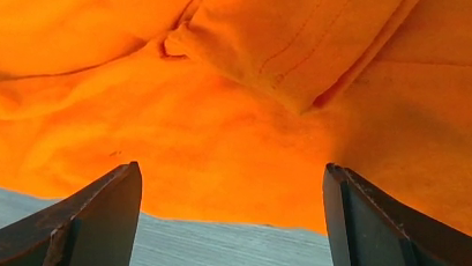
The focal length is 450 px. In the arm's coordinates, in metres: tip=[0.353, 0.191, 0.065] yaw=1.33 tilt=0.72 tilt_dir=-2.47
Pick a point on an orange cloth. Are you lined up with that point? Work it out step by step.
Orange cloth: pixel (234, 16)
Where the gripper would land, going straight down: (288, 130)
Offset right in the picture ≈ -0.017 m
Offset up in the picture ≈ 0.044 m
Picture right, in the arm's axes = (cos(yaw), sin(yaw)) = (cos(1.33), sin(1.33)) = (0.238, 0.971)
Picture up, in the arm's axes = (-sin(yaw), cos(yaw)) = (-0.971, 0.238)
Move = offset right × picture right + offset up × picture up = -0.017 × (0.238, 0.971) + 0.044 × (-0.971, 0.238) = (-0.047, -0.006) m
Goal = tip + move = (0.353, 0.191) + (-0.047, -0.006) = (0.306, 0.185) m
Distance to move = √((-0.047)² + (-0.006)²) = 0.047 m
Lined up (within 0.02 m)? 0.047 ≥ 0.02, so no
